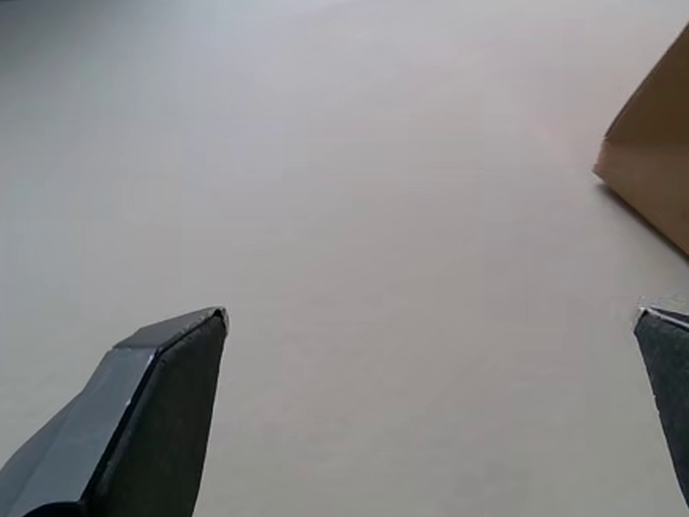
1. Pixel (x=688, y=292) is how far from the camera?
Looks like 7.6 in.
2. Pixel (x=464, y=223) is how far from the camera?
Looks like 7.9 in.
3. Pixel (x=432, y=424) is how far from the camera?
Looks like 5.9 in.
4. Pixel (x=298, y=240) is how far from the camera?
Looks like 7.3 in.
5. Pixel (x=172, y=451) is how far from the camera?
Looks like 3.0 in.
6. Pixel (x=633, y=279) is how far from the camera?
Looks like 7.6 in.
